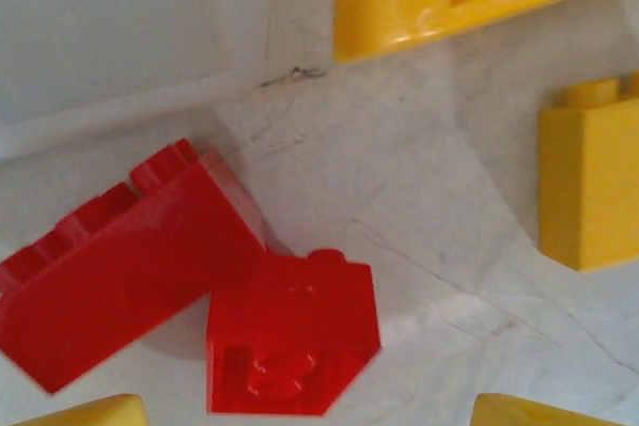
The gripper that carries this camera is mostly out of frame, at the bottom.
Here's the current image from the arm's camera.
left-right and up-down from the gripper's centerline to the small red brick @ 292,342 (centimeters; use signs: + is left and down) = [0.3, -2.6]
left-right and up-down from the gripper's centerline to the white bin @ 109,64 (centimeters; use signs: + is left and down) = [2.6, -7.1]
left-right and up-down from the gripper's centerline to the long red brick @ 119,279 (centimeters; count left and down as positive) = [3.2, -3.8]
depth at the small red brick @ 292,342 (centimeters) = 7.4
